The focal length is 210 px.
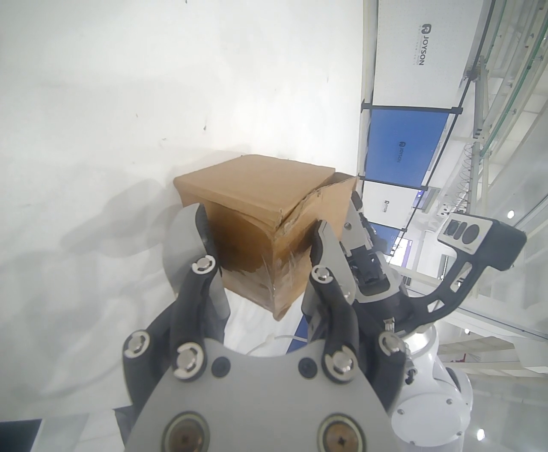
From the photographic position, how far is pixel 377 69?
243.2 cm

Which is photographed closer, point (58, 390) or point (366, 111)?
point (58, 390)

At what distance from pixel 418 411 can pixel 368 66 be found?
3336 millimetres

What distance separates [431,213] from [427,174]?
3.559 meters

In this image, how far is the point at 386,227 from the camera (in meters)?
4.546

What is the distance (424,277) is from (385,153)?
4.059 metres

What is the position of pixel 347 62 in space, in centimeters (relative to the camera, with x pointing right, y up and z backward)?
(13.2, 26.6, -32.0)

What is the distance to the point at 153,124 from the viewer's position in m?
0.110

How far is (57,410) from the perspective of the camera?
0.103 meters

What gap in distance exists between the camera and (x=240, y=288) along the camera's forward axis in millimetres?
132

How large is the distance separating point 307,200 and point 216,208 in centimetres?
4.9

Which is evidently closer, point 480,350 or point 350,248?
point 350,248

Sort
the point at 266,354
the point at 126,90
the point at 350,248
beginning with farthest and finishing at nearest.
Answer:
the point at 266,354 > the point at 350,248 > the point at 126,90

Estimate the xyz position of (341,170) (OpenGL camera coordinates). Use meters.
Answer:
(0.174, 0.128, -0.474)

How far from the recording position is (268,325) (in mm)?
356

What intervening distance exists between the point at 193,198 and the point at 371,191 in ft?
14.729

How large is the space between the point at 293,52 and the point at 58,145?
0.713 ft

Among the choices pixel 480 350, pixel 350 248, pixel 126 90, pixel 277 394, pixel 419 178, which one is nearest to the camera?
pixel 277 394

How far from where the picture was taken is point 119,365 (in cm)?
13.3

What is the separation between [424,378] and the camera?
178 millimetres

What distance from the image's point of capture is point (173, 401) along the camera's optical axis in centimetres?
5.1

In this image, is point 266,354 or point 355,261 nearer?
point 355,261

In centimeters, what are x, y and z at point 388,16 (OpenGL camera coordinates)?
(129.2, 221.1, -195.6)
